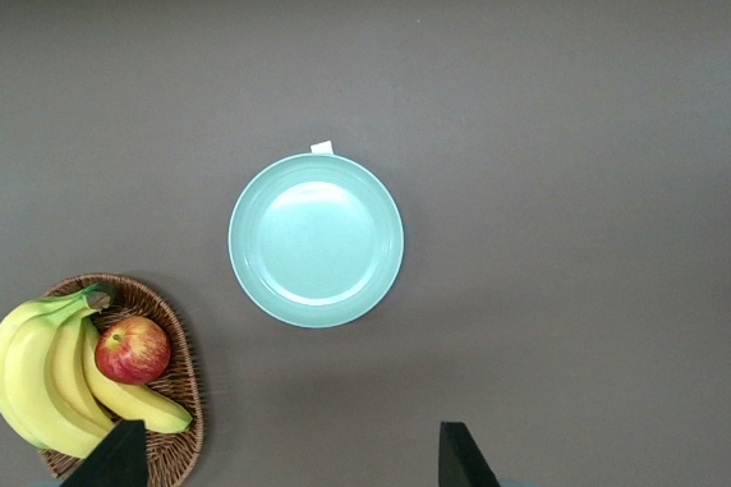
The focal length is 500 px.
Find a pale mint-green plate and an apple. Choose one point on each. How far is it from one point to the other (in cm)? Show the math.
Pale mint-green plate: at (315, 231), depth ≈ 57.7 cm
Apple: at (133, 353), depth ≈ 53.0 cm
Gap across the image ≈ 23.5 cm
Depth gap = 57.7 - 53.0 = 4.7 cm
Straight-line distance = √(gap across the image² + depth gap²) = √(23.5² + 4.7²) = 24.0 cm
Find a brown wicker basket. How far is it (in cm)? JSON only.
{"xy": [173, 455], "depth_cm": 59.1}
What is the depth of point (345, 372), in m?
0.591
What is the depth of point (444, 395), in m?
0.586
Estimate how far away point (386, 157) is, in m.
0.575
